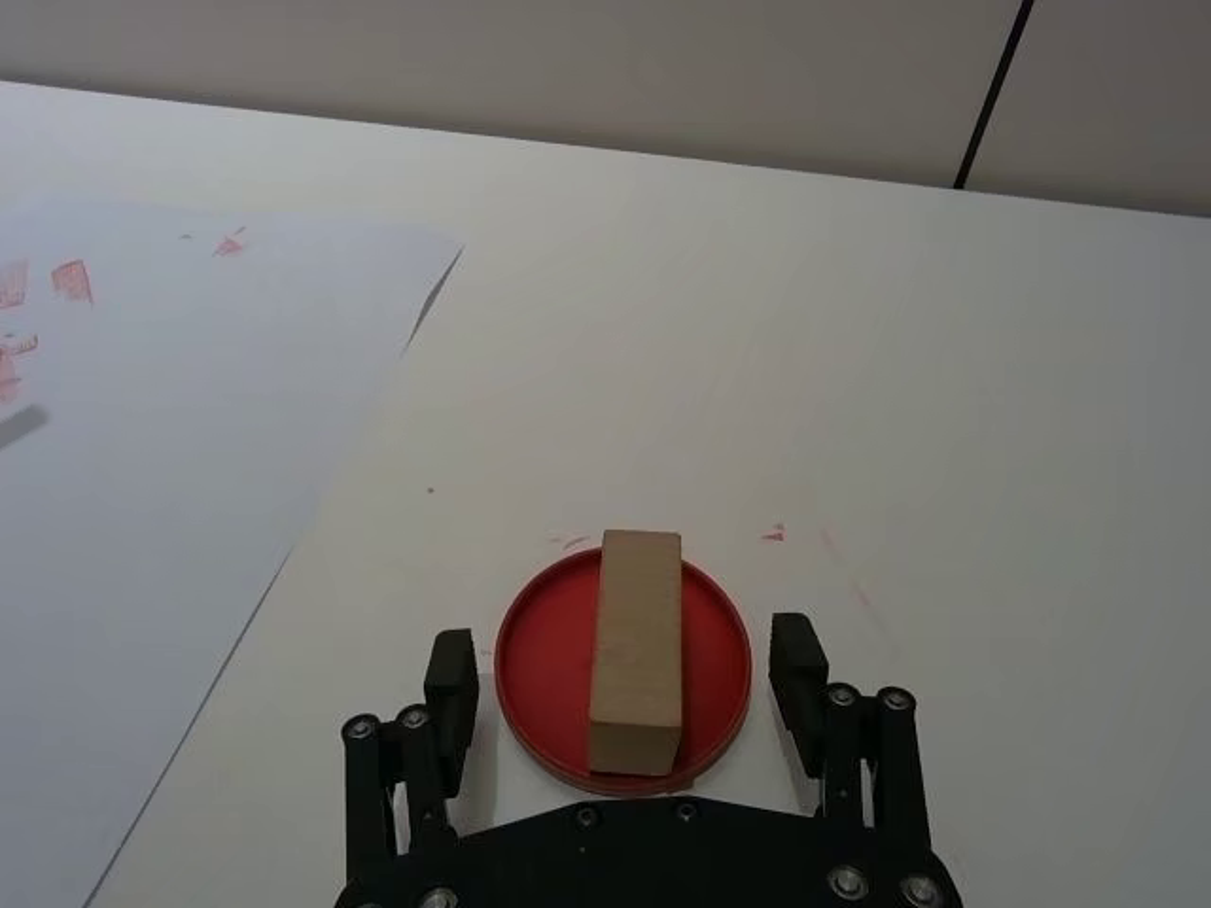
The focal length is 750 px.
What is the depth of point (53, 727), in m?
0.183
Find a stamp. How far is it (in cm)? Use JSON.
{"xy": [636, 644], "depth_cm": 16.6}
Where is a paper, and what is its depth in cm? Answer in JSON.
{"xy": [173, 473], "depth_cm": 23.6}
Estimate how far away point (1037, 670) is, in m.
0.195
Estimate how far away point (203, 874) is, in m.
0.161
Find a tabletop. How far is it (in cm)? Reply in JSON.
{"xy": [909, 339], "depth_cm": 28.3}
